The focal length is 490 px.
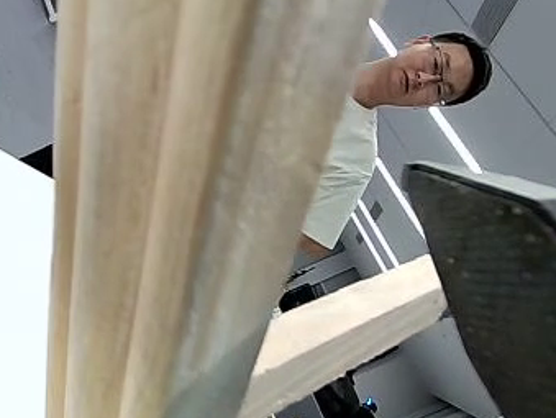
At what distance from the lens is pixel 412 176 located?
9.4 centimetres

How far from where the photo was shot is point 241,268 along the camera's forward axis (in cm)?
7.7

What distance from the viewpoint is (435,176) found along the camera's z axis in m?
0.09

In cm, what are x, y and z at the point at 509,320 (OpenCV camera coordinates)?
(3.0, 1.5, 7.4)

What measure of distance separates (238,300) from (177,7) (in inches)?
1.76

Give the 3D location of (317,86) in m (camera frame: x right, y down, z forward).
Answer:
(0.005, -0.017, 0.068)

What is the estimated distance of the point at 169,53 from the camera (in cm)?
6.3

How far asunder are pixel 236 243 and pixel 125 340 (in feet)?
0.09

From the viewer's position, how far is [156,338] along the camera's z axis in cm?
7.7

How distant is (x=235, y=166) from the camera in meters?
0.07

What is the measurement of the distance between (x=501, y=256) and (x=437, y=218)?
15 mm

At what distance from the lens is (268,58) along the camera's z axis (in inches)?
2.44

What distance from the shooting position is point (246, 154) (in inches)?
2.64

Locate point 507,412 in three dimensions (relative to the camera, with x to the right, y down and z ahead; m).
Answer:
(0.031, 0.028, 0.077)

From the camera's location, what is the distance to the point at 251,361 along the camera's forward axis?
90 millimetres
